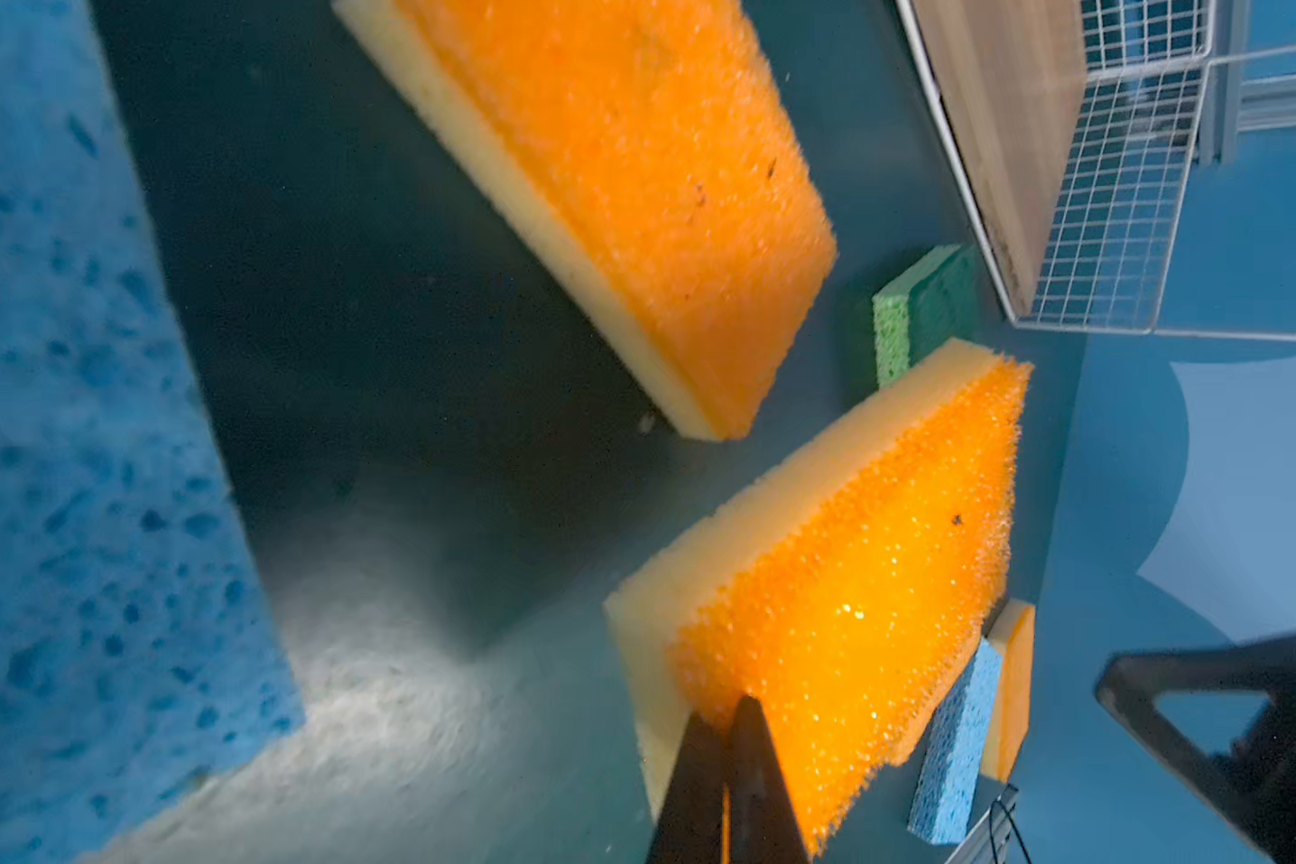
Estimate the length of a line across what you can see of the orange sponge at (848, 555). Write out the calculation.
Real size ~ 12.0 cm
Endpoints: (652, 802), (1006, 358)
Size in the image = sqrt((1006 - 652)**2 + (802 - 358)**2) = 568 px
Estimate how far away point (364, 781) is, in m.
0.116
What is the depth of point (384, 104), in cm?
10.4
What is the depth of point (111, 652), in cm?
7.8
